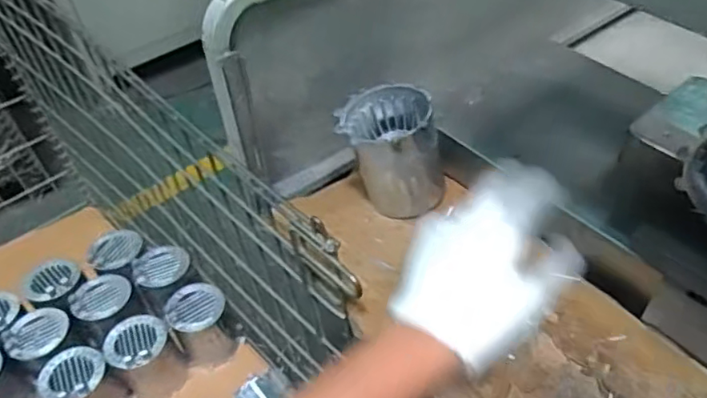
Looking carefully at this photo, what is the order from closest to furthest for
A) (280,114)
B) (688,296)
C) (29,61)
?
(688,296) < (280,114) < (29,61)

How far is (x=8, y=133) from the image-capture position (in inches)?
60.98

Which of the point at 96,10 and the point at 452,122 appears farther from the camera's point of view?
the point at 96,10

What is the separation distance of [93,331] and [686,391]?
816 mm

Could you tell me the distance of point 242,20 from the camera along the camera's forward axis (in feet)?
1.78

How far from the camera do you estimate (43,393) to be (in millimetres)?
831

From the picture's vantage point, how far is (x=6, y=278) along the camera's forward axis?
1.38m

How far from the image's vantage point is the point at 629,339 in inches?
19.50

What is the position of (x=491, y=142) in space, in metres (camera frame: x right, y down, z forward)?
(0.157, -0.063, 0.640)

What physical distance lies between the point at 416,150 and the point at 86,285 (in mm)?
633

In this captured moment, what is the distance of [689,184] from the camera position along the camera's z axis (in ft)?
1.47

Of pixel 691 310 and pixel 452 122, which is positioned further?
pixel 452 122

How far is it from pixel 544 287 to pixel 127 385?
28.50 inches

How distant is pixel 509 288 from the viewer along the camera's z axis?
1.299ft

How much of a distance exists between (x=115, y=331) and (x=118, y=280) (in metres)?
0.10

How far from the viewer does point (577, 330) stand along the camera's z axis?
0.50 metres

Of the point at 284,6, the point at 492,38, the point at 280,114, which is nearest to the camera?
the point at 284,6

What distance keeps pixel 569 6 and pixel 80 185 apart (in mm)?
1093

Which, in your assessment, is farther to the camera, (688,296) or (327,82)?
(327,82)

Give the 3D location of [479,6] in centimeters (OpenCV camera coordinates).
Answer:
(15.2, -22.9, 69.1)

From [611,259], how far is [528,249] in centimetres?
20.6

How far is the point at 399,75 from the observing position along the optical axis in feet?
2.32

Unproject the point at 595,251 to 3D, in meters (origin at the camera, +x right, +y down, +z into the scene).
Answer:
(0.249, 0.053, 0.565)
